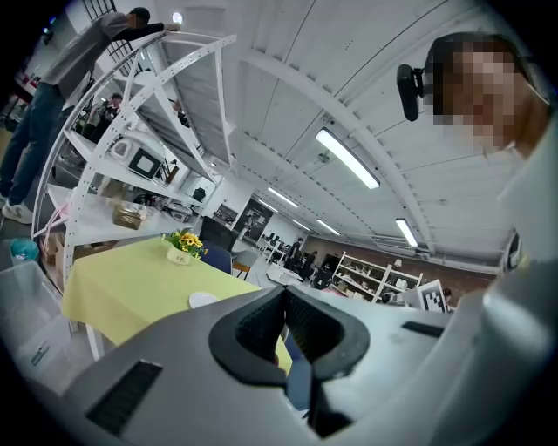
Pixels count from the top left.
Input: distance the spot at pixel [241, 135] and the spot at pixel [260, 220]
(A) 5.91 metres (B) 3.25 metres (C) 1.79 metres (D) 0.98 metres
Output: (B) 3.25 metres
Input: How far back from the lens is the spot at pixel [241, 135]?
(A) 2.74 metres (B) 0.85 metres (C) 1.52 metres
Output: (A) 2.74 metres
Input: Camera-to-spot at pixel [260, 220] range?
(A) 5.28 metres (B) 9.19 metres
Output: (A) 5.28 metres
